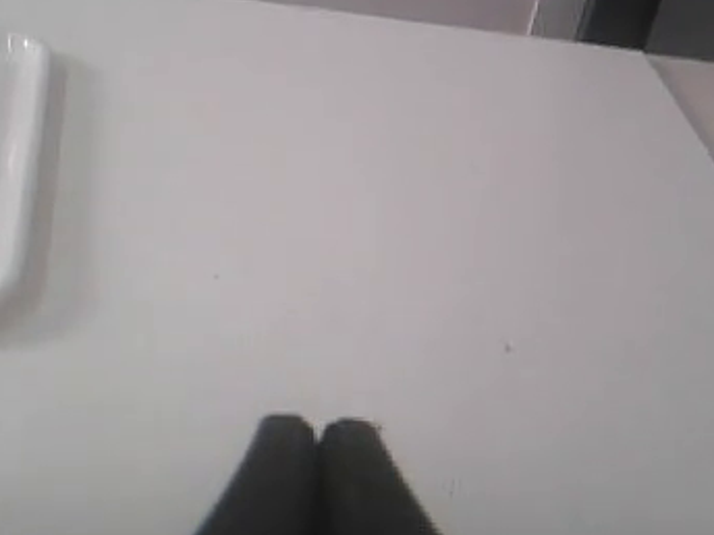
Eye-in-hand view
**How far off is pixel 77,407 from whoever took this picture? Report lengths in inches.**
Maybe 14.7 in.

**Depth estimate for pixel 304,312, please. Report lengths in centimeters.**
Maybe 43.9 cm.

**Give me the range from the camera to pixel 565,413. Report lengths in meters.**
The camera is 0.414 m from pixel 565,413.

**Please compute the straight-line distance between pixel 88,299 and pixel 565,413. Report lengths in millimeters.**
Approximately 200 mm.

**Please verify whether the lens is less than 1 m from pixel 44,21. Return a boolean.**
True

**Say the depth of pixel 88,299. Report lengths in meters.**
Roughly 0.423 m.

